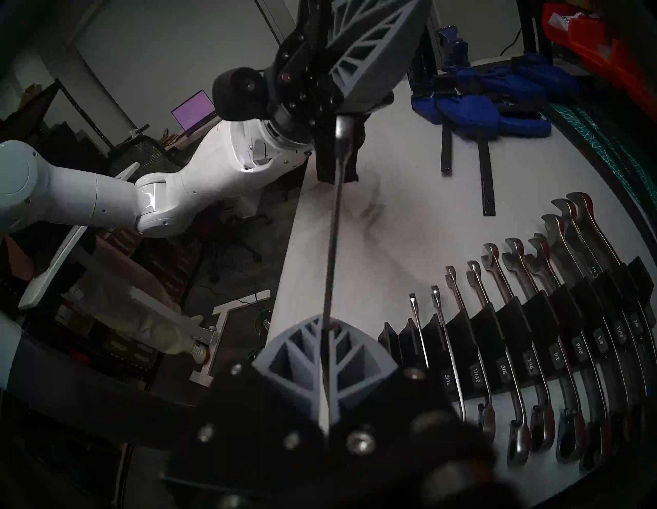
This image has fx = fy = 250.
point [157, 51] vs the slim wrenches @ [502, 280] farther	point [157, 51]
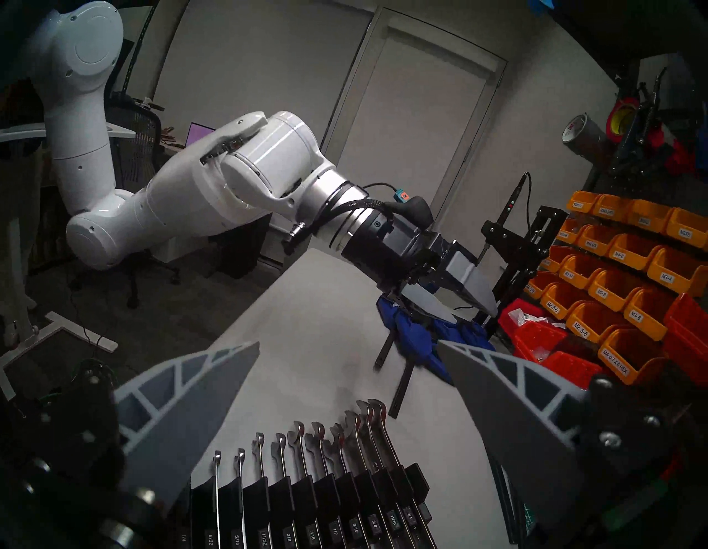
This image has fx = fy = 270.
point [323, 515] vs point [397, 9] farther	point [397, 9]
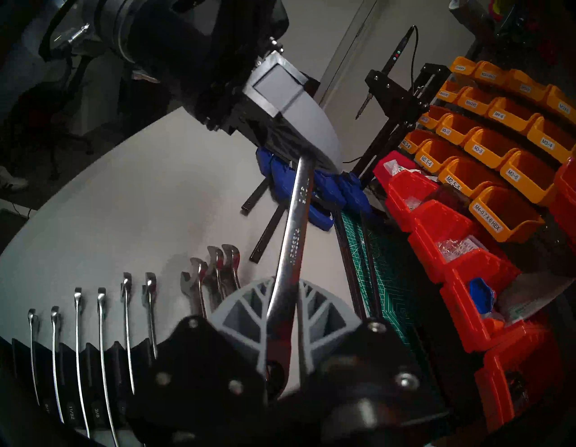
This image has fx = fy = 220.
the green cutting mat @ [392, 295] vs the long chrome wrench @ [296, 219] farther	green cutting mat
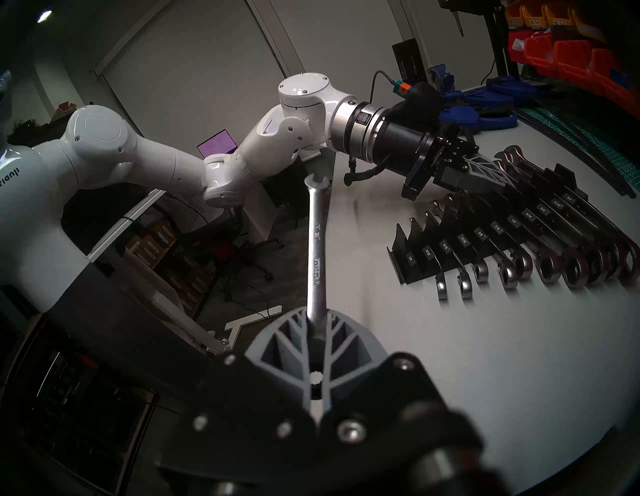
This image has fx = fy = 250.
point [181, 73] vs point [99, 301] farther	point [181, 73]
